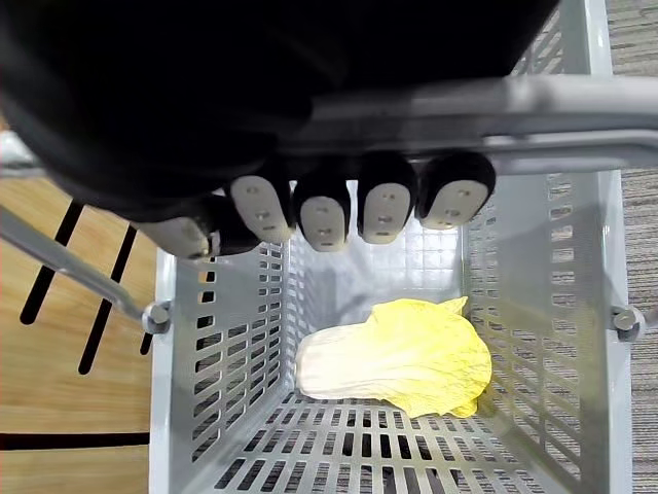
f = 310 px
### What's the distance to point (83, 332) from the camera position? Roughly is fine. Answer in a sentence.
Seen from the camera, point (83, 332) lies at a depth of 15 inches.

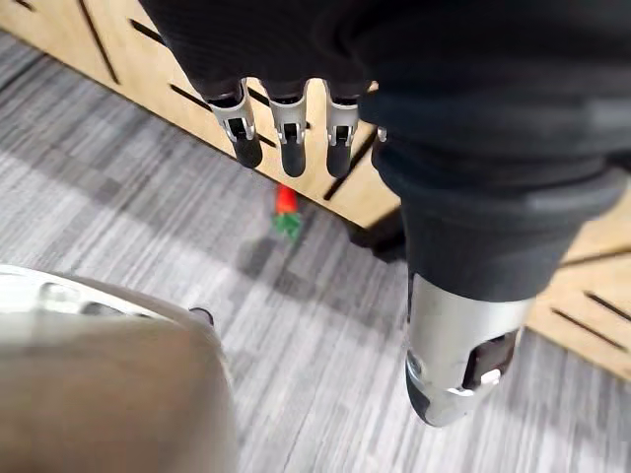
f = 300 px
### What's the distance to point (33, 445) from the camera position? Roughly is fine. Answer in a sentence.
Seen from the camera, point (33, 445) lies at a depth of 4 inches.

